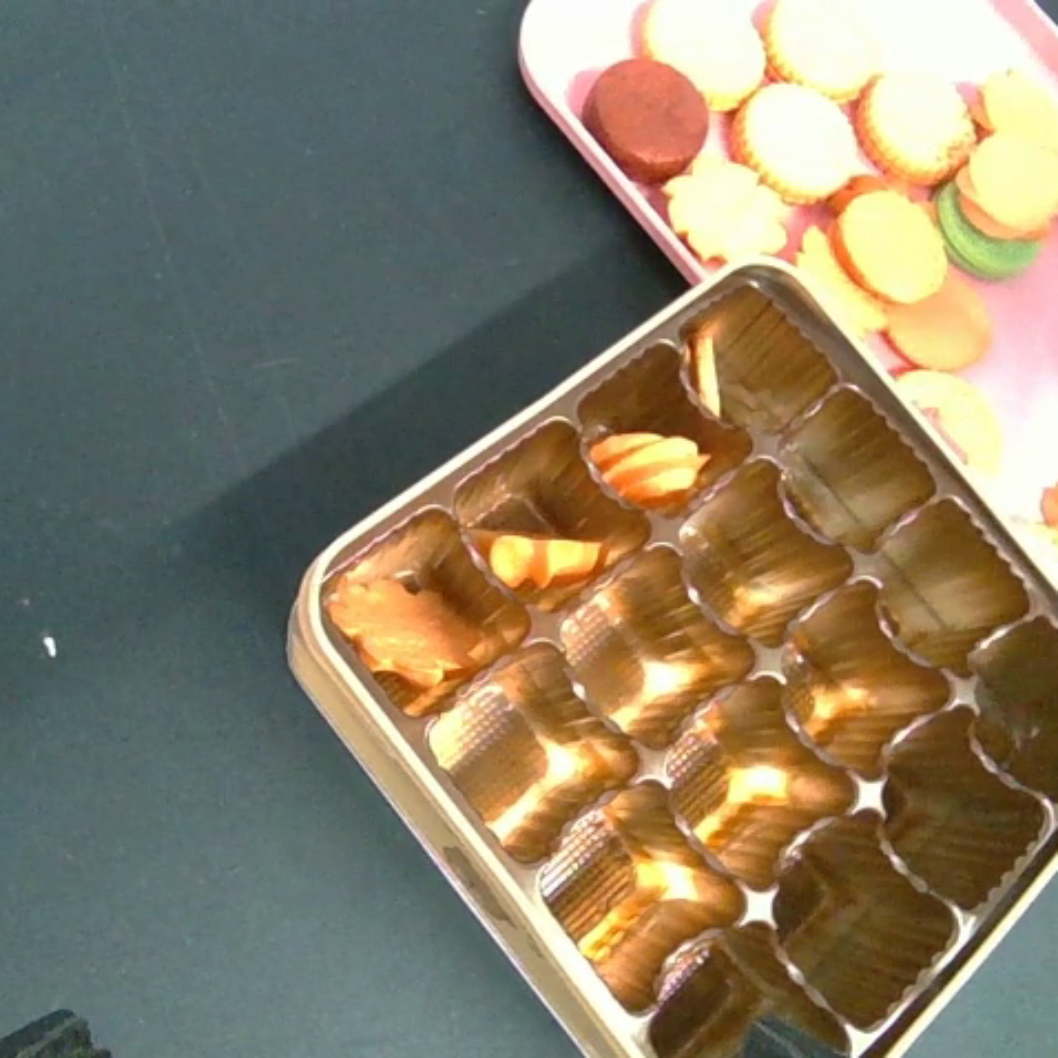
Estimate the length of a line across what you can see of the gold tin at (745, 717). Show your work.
Physical size ≈ 17.9 cm
Endpoints: (512, 419), (957, 987)
Apparent size = √((957 - 512)² + (987 - 419)²) = 722 px
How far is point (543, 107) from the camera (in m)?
0.345
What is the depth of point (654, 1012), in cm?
22.6
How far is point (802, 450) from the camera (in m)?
0.304
